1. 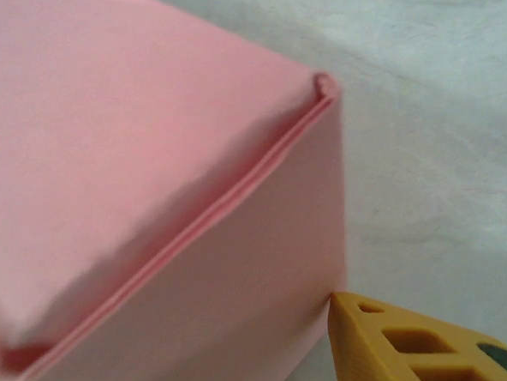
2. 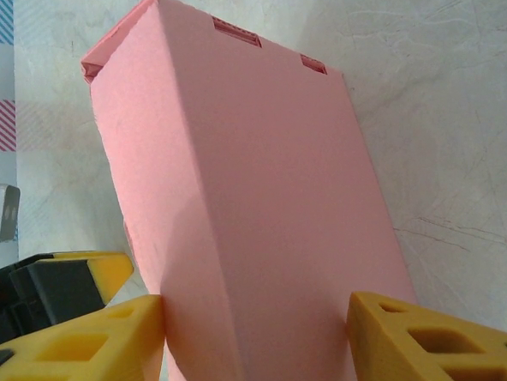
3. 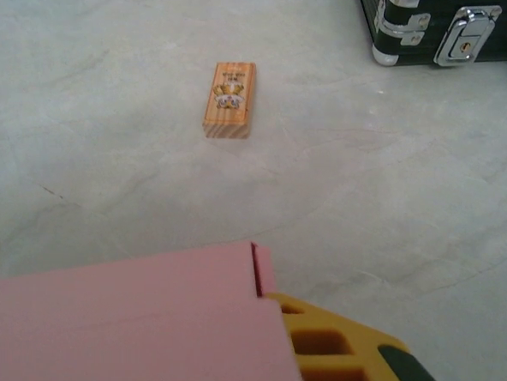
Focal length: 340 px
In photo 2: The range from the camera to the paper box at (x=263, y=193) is 89 millimeters.
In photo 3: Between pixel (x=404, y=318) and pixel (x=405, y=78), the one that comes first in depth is pixel (x=404, y=318).
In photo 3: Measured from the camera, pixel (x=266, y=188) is 204 millimeters away.
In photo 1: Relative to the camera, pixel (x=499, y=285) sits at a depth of 126 millimeters.
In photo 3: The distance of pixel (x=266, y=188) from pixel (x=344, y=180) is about 47 millimeters.
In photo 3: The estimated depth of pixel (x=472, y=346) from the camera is 155 millimeters.
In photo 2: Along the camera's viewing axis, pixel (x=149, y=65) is 84 millimeters out.
